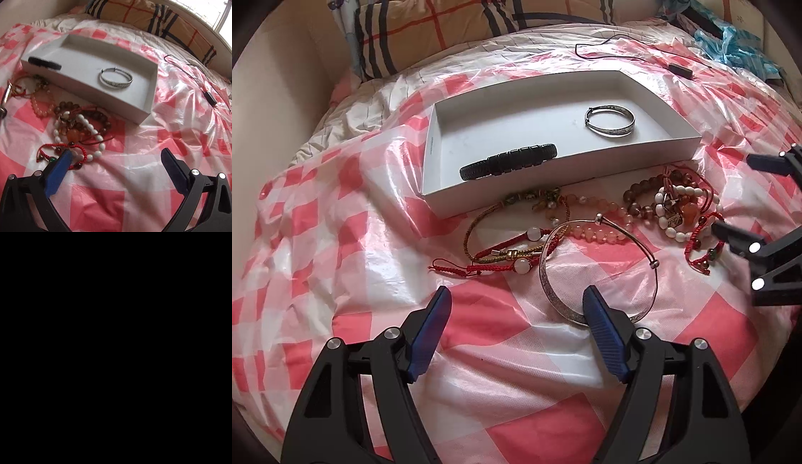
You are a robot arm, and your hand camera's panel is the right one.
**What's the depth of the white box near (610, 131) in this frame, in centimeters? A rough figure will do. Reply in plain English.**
From the lens, the white box near (610, 131) is about 21 centimeters away.

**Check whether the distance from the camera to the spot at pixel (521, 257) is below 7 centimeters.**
no

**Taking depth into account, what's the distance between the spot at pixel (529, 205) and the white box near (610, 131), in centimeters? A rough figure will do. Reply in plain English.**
Going straight from the spot at pixel (529, 205) to the white box near (610, 131) covers 13 centimeters.

